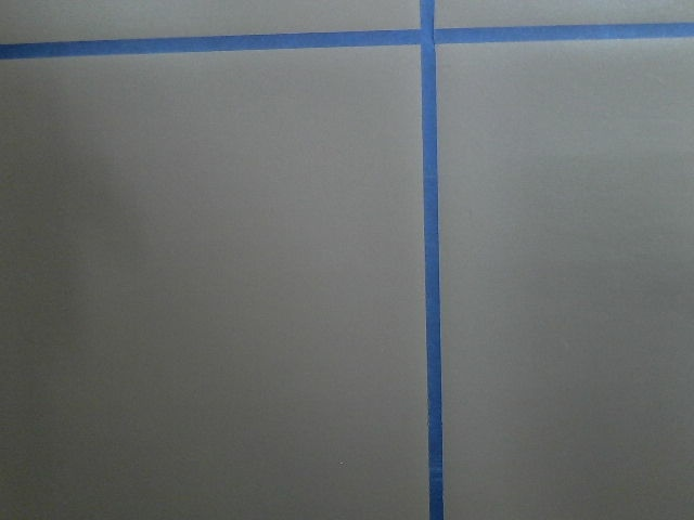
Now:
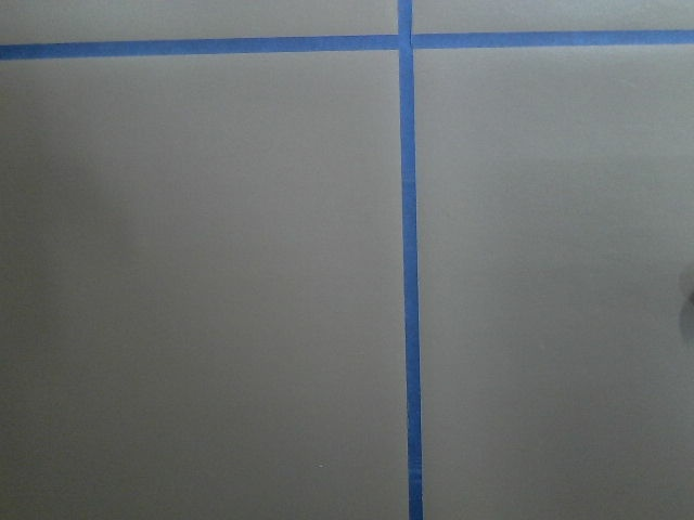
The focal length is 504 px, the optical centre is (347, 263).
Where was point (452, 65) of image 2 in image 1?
[475, 60]
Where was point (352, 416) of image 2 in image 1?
[373, 414]
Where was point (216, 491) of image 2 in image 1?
[236, 487]
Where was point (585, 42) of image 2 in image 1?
[610, 36]
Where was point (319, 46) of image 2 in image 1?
[340, 41]
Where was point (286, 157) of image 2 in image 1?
[307, 154]
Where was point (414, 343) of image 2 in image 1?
[435, 341]
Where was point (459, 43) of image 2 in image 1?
[482, 38]
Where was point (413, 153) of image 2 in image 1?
[435, 149]
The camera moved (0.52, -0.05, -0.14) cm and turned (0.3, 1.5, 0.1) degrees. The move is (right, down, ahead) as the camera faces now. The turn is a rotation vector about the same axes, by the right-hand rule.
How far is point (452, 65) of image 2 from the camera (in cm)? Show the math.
In image 1: (475, 60)
Lens distortion: small
Without the rotation = (475, 60) rotated by (-0.3, -1.5, -0.1) degrees = (460, 64)
Shift in x = 460 - 452 = 8 px, too small to triangulate
Estimated depth ≈ 33.9 cm
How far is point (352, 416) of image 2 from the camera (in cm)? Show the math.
In image 1: (373, 414)
Lens distortion: small
Without the rotation = (373, 414) rotated by (-0.3, -1.5, -0.1) degrees = (360, 417)
Shift in x = 360 - 352 = 8 px, too small to triangulate
Estimated depth ≈ 35.4 cm
